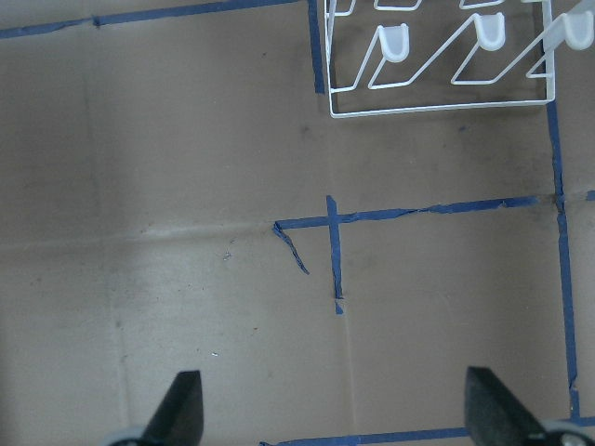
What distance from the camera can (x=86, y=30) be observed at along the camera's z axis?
0.464m

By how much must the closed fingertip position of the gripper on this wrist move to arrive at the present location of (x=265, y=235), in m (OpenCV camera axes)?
(-0.051, -0.043, 0.304)

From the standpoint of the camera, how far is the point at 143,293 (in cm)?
47.0

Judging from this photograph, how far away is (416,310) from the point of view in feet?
1.508

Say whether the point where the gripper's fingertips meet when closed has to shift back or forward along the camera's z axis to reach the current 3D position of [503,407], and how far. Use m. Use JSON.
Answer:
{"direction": "back", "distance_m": 0.041}

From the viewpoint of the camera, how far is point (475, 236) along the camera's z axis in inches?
17.92

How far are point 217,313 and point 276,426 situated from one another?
14.0cm

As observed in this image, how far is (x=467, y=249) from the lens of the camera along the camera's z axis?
0.456 meters

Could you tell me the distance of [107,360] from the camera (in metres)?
0.474

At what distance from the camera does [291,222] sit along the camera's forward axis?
46.2 cm

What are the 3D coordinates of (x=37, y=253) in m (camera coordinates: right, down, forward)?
(-0.292, 0.037, 0.472)

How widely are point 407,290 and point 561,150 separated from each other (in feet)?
0.713

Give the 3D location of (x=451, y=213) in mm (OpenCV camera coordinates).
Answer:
(157, -7, 455)

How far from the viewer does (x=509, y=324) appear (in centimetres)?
45.6

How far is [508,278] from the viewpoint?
45.5 cm

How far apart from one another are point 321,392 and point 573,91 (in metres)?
0.416

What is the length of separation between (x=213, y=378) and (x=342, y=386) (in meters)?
0.141

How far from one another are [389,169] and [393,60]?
17.0 cm

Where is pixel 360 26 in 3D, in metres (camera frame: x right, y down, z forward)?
(0.061, -0.205, 0.455)

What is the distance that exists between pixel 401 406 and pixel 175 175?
0.349 metres

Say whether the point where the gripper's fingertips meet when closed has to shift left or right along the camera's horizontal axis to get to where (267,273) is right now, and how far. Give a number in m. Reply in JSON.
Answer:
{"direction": "left", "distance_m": 0.049}

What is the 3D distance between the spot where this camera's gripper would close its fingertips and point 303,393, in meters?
0.333
